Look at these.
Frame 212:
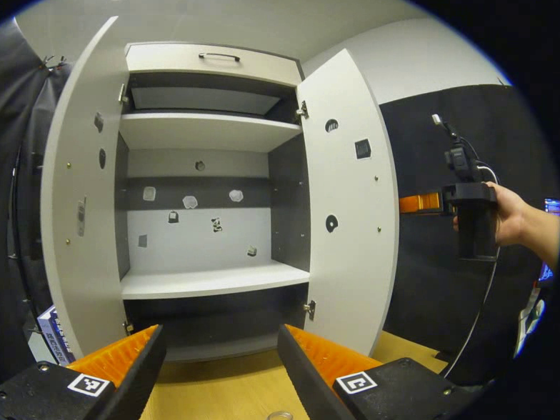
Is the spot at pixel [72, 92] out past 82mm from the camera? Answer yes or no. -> Yes.
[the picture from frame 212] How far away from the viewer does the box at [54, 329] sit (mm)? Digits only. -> 260
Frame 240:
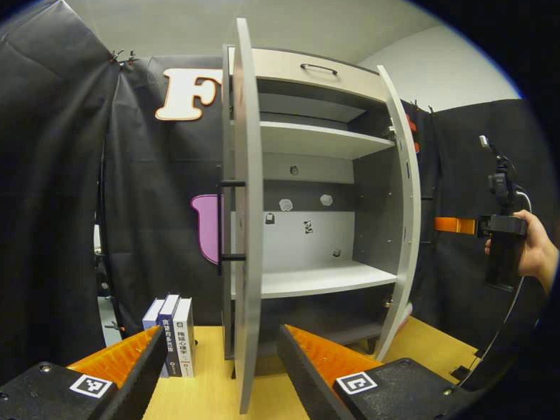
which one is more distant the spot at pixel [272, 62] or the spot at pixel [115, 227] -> spot at pixel [115, 227]
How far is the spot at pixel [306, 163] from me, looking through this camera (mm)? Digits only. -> 816
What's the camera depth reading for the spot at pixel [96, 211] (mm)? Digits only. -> 606
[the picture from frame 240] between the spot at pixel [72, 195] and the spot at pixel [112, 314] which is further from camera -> spot at pixel [112, 314]
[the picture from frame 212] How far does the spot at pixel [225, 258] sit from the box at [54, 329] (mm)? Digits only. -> 590
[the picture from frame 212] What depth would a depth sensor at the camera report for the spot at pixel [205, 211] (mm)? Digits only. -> 702
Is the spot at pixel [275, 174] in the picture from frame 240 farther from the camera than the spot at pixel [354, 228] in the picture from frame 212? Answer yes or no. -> Yes.
